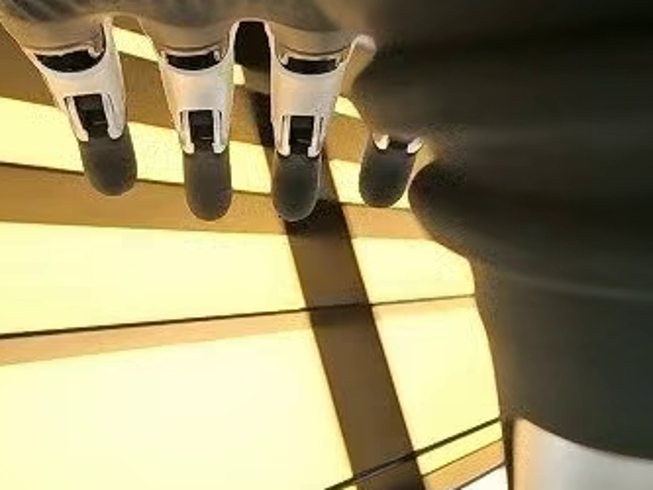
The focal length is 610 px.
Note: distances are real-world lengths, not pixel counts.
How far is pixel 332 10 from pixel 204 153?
10.3 centimetres

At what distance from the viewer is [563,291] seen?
73mm

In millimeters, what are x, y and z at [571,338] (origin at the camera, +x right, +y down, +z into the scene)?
(28, 11, 77)

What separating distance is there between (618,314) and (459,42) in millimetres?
34

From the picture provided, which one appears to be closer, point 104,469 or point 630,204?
point 630,204

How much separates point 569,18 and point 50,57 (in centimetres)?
9.4

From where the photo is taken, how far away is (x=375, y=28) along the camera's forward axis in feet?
0.23

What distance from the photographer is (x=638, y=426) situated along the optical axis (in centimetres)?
7.9

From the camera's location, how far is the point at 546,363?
8.1 centimetres

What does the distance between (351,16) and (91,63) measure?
0.233ft

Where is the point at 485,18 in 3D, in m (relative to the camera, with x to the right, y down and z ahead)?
(0.014, -0.021, 0.063)

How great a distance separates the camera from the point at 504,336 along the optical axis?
0.274 ft

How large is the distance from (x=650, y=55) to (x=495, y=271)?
27mm

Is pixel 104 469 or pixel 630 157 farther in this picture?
pixel 104 469

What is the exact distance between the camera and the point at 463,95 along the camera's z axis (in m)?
0.07

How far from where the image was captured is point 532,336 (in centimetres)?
8.0

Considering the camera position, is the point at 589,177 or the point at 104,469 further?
the point at 104,469

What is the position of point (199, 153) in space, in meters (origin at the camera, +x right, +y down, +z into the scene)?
(-0.036, -0.025, 0.171)

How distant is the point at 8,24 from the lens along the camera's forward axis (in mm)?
97

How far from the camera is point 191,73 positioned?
0.14 m
